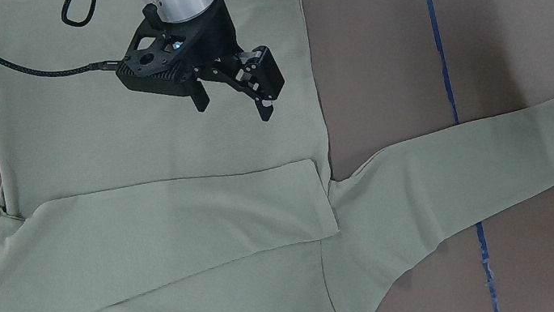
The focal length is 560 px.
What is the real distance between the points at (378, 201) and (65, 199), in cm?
46.1
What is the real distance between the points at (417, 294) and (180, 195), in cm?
36.5
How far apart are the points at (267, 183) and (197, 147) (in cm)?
12.1
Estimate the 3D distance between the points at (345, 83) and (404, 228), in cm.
25.1
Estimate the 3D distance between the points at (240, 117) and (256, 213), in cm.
15.9
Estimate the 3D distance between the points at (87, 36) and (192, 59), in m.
0.416
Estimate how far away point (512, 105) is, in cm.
91.9
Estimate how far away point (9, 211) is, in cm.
79.2
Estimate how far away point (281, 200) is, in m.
0.820
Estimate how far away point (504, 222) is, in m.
0.839
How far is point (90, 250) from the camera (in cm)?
78.6
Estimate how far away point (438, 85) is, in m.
0.929
